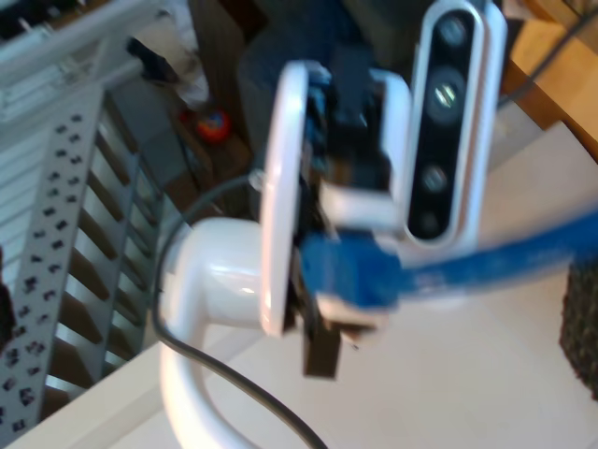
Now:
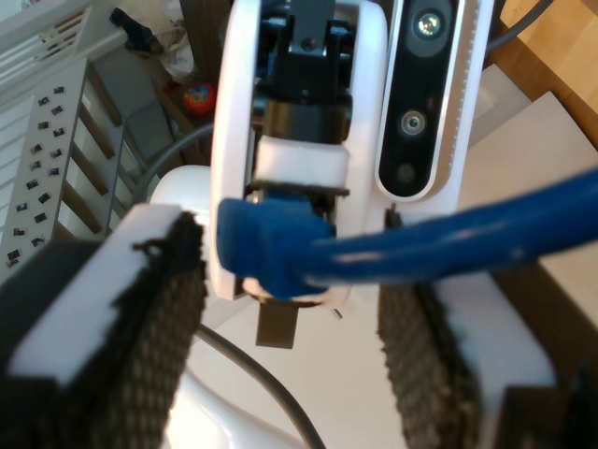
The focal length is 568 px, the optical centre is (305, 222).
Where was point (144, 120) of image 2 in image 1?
[159, 147]
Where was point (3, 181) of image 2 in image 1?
[20, 208]
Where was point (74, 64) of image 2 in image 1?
[91, 92]
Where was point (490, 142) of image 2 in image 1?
[502, 170]
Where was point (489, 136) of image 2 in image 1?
[501, 163]
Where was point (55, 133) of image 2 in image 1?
[72, 160]
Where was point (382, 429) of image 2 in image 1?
out of view
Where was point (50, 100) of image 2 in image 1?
[68, 128]
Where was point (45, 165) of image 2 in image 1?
[62, 192]
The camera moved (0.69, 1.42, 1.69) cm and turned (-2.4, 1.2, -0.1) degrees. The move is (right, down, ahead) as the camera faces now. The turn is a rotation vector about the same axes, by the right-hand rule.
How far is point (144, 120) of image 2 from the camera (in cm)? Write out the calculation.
Same point in image 1: (159, 147)
Lens distortion: small
Without the rotation = (159, 147) rotated by (2.4, -1.2, 0.1) degrees = (145, 122)
Disparity in y = 122 - 120 = 2 px, too small to triangulate
Depth ≈ 512.3 cm
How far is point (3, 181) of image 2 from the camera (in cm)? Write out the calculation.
Same point in image 1: (20, 208)
Lens distortion: small
Without the rotation = (20, 208) rotated by (2.4, -1.2, 0.1) degrees = (4, 183)
Disparity in y = 183 - 181 = 2 px, too small to triangulate
Depth ≈ 399.4 cm
